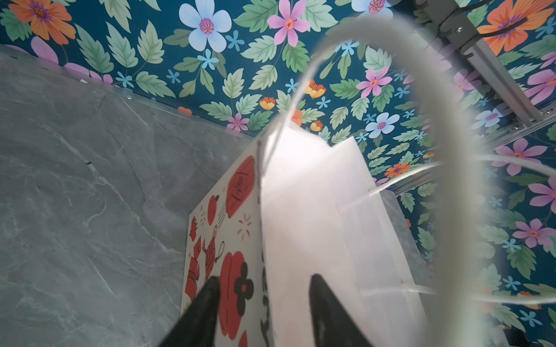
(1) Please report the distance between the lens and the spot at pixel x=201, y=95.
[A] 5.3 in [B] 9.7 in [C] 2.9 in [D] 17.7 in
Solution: [D] 17.7 in
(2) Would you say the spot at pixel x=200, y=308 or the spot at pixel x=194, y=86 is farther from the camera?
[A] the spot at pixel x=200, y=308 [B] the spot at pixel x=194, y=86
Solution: [B] the spot at pixel x=194, y=86
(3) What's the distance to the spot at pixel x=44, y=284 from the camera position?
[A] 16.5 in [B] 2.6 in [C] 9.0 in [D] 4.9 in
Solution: [C] 9.0 in
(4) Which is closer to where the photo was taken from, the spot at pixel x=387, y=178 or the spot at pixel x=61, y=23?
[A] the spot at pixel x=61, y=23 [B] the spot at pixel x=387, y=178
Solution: [A] the spot at pixel x=61, y=23
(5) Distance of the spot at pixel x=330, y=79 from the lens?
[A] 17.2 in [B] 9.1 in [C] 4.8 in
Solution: [A] 17.2 in
